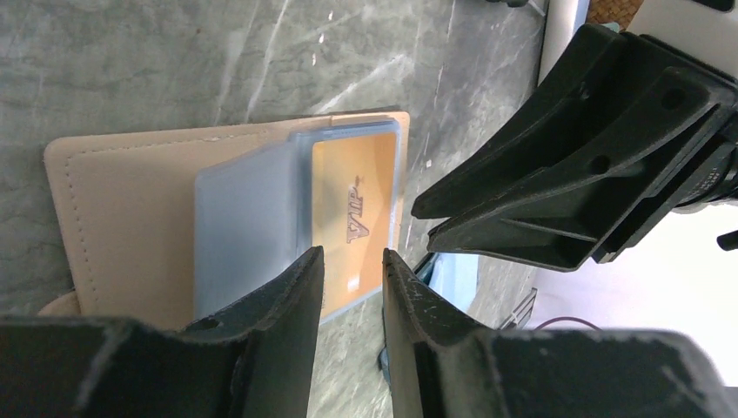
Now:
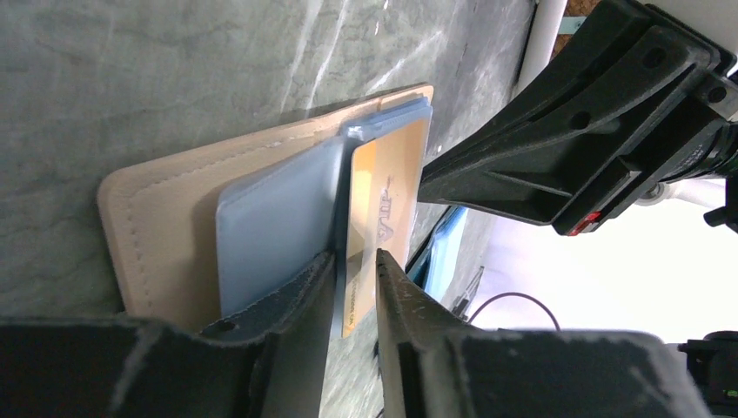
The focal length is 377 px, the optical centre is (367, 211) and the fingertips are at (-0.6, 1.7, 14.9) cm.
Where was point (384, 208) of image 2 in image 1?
[354, 204]
